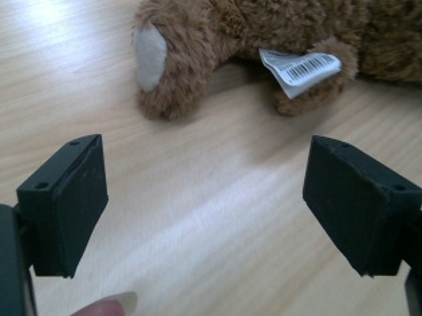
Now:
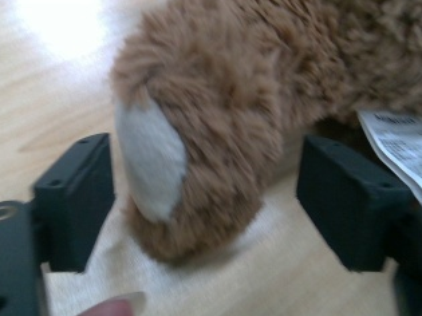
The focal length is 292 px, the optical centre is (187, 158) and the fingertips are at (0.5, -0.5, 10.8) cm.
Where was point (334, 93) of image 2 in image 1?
[241, 33]
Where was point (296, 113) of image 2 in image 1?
[223, 43]
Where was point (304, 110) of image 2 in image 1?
[227, 42]
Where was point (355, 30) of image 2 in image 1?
[246, 1]
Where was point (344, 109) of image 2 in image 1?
[250, 45]
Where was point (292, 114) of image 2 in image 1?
[221, 44]
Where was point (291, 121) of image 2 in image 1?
[220, 47]
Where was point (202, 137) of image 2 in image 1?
[173, 38]
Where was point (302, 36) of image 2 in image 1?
[221, 2]
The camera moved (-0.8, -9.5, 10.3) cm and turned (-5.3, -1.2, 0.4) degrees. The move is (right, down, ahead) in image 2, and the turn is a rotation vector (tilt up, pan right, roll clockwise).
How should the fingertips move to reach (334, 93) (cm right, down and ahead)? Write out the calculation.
Match in image 1: (241, 33)
Lens distortion: small
With the camera's turn undone = (241, 33) rotated by (5.3, 1.2, -0.4) degrees = (249, -1)
Shift in y = -1 - 93 = -94 px
Pixels from centre = -1 - 158 = -159 px
Depth = (focal length × move down - pixels from centre × move ahead) / shift = (292 × (-9.5) - (-159) × 10.3) / (-94) = (-2774 - (-1637.7)) / (-94) = -1136.3 / (-94) = 12.1 cm
Right of the camera = (x - centre x) × depth / focal length = (334 - 187) × 12.1 / 292 = 6.1 cm
Down from the camera = (y - centre y) × depth / focal length = (93 - 158) × 12.1 / 292 = -2.7 cm
Offset = (right, down, depth) - fingertips = (6.1, -2.7, 12.1) - (0.5, -0.5, 10.8) = (5.6, -2.2, 1.3) cm
Is that point where the fingertips would close? no
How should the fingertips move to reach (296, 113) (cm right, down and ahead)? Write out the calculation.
Match in image 1: (223, 43)
Lens distortion: small
With the camera's turn undone = (223, 43) rotated by (5.3, 1.2, -0.4) degrees = (230, 10)
Shift in y = 10 - 113 = -103 px
Pixels from centre = 10 - 158 = -148 px
Depth = (focal length × move down - pixels from centre × move ahead) / shift = (292 × (-9.5) - (-148) × 10.3) / (-103) = (-2774 - (-1524.4)) / (-103) = -1249.6 / (-103) = 12.1 cm
Right of the camera = (x - centre x) × depth / focal length = (296 - 187) × 12.1 / 292 = 4.5 cm
Down from the camera = (y - centre y) × depth / focal length = (113 - 158) × 12.1 / 292 = -1.9 cm
Offset = (right, down, depth) - fingertips = (4.5, -1.9, 12.1) - (0.5, -0.5, 10.8) = (4.0, -1.4, 1.3) cm
Is that point where the fingertips would close? no
